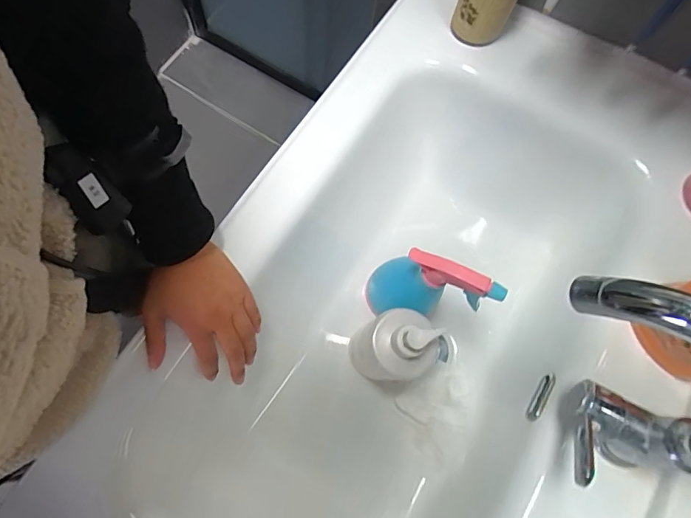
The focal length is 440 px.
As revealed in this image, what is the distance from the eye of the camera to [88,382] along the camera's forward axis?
38.4 cm

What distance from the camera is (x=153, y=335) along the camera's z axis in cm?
41.7

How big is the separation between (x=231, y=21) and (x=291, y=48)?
23.4 centimetres

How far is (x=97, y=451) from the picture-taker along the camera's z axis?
412 millimetres

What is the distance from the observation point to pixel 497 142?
58.5cm

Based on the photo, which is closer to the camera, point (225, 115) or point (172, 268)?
point (172, 268)

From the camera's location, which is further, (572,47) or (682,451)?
(572,47)

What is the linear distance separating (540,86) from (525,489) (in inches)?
17.95

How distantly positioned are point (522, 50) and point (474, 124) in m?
0.099

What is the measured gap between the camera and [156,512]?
41.2 cm

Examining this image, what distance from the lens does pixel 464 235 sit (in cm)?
63.7

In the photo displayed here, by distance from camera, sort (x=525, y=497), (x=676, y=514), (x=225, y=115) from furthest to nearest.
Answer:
1. (x=225, y=115)
2. (x=525, y=497)
3. (x=676, y=514)

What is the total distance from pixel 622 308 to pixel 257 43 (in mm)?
1316

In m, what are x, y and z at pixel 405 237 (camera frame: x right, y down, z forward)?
(0.085, -0.033, 0.657)

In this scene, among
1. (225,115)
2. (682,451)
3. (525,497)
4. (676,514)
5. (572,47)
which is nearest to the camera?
(682,451)

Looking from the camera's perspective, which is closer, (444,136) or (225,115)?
(444,136)

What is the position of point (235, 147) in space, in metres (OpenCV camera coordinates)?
(-0.355, -0.359, 1.376)

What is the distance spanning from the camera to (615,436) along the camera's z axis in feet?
1.269

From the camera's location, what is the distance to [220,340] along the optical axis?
1.412ft

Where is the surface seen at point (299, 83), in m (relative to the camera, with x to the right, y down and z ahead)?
(-0.146, -0.557, 1.360)

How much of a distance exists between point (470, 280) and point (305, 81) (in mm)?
1083

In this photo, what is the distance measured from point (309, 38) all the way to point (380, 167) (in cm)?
65.5

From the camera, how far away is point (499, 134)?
0.582 metres
